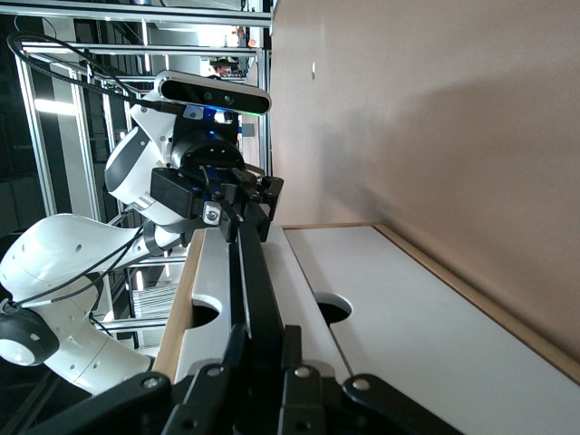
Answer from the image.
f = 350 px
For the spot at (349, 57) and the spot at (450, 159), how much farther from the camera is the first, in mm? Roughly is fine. Approx. 206 mm
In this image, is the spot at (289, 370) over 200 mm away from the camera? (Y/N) N
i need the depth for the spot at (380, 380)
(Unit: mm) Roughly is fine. Approx. 112 mm
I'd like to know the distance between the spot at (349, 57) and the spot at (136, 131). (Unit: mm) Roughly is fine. Approx. 292 mm
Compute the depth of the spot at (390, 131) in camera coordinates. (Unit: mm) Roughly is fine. Approx. 365 mm
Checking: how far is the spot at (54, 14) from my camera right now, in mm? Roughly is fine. Approx. 1099 mm
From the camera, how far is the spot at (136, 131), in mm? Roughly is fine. Approx. 404 mm
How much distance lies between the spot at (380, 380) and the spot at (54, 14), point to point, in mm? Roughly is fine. Approx. 1438 mm
